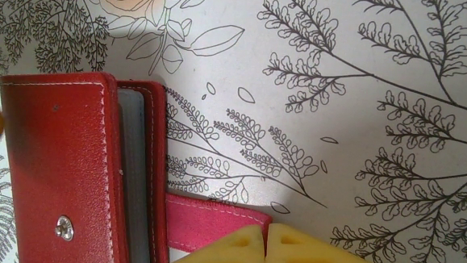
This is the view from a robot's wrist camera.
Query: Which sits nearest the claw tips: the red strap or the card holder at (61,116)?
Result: The red strap
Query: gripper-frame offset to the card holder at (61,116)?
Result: 6.3 cm left; 3.1 cm up; 2.0 cm forward
